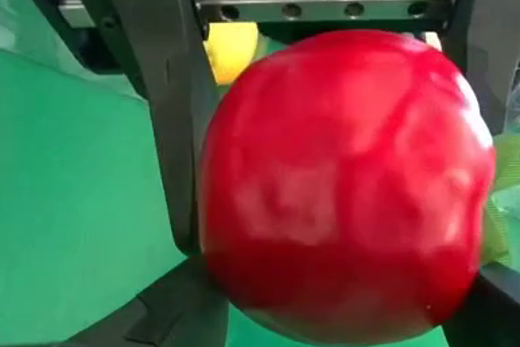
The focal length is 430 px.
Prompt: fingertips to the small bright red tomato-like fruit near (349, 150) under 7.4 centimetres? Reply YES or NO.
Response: YES

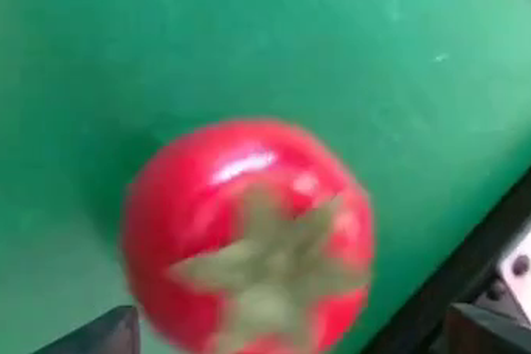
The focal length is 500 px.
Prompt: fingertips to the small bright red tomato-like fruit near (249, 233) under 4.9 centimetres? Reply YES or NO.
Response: YES

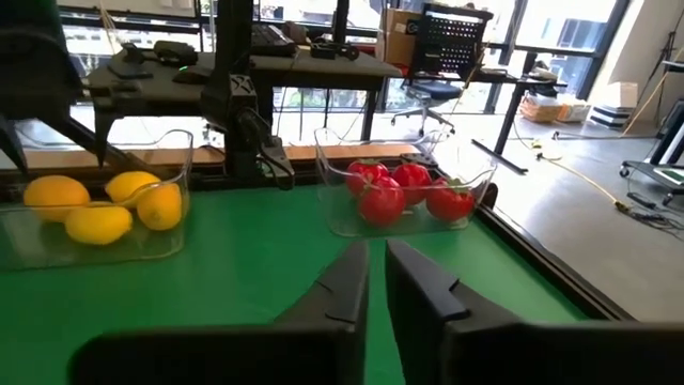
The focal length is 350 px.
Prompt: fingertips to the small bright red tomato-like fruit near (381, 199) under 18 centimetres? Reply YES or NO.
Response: NO

